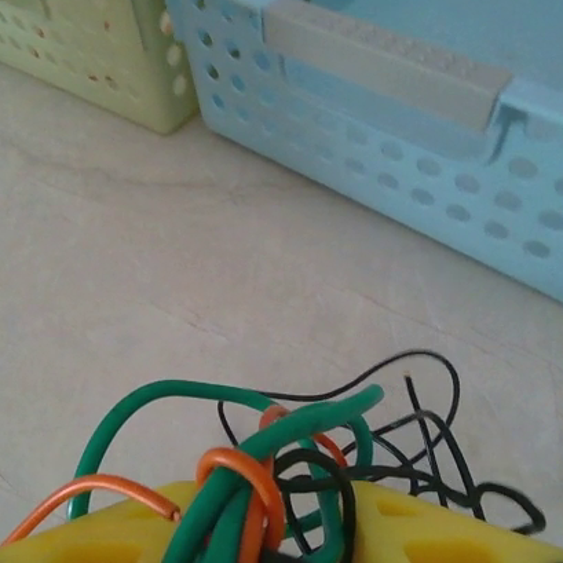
If we drive the gripper forward 30 centimetres, do the fingertips stop short of the point where they'd be even with the yellow basket seen at [91, 35]? nope
Direction check: does moving the yellow basket seen at [91, 35] to the blue basket seen at [522, 117] mean going left or right in the image? right
does moving the blue basket seen at [522, 117] to the yellow basket seen at [91, 35] mean bringing it closer to the camera or farther from the camera? farther
